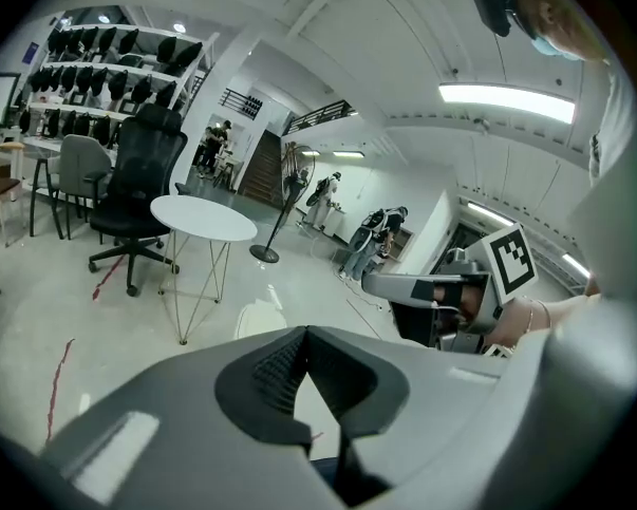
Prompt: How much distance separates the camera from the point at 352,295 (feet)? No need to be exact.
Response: 8 ft

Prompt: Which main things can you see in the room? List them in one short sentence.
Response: I can see a round white table, a black office chair, a grey chair, shelves holding dark objects, a staircase, several people and a device with a black-and-white square marker.

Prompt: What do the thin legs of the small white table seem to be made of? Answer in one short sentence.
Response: The thin legs seem to be made of metal.

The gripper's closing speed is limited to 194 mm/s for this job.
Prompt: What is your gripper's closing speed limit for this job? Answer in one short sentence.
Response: My gripper's closing speed limit is 194 mm/s.

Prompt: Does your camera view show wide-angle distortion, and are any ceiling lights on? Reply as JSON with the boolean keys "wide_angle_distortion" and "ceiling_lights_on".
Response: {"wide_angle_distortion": true, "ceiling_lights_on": true}

